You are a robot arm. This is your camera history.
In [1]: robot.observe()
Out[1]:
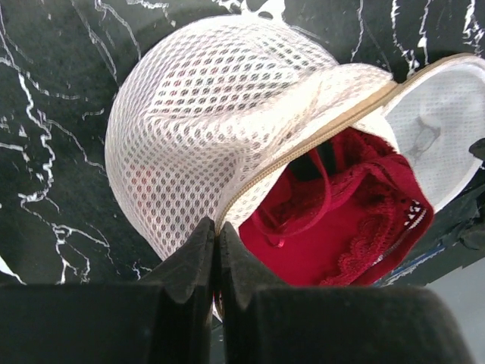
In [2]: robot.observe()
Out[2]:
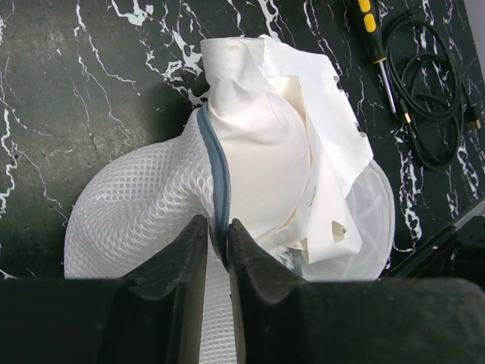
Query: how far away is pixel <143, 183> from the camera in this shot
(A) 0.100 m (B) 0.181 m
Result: B
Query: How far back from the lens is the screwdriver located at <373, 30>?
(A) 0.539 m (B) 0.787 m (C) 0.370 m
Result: C
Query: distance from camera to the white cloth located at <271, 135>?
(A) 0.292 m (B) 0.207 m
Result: B
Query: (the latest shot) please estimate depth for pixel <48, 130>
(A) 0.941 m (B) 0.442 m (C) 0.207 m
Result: C
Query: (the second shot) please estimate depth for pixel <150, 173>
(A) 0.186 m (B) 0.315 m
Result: A
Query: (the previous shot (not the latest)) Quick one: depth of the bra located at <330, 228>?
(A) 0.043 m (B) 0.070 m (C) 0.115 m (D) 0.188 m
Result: D
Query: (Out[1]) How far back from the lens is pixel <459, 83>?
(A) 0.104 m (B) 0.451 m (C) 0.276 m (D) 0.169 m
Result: C
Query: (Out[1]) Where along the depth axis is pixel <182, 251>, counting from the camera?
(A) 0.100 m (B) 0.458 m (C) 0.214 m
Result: A
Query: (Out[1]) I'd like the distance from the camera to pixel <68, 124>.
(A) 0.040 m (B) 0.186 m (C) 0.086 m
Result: B
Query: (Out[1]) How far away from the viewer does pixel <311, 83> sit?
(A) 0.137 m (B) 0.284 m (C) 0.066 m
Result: A
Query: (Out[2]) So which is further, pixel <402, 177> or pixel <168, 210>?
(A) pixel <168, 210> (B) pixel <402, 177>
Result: B
